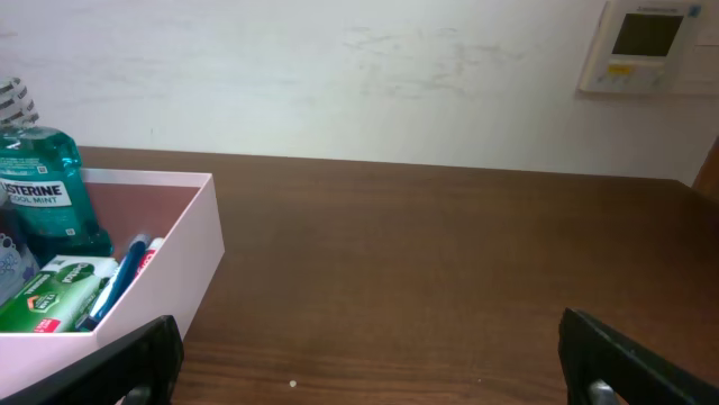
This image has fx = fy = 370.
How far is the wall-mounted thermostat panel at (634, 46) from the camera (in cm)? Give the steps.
True size ≈ 13.8 cm
Endpoints: (592, 46), (693, 46)
Size in pixels = 693 - 592 = 101 px
Depth = focal length × true size / size in pixels = 370 × 13.8 / 101 = 50.6 cm
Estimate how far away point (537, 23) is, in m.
0.51
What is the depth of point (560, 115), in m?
0.57
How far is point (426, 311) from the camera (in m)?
0.33
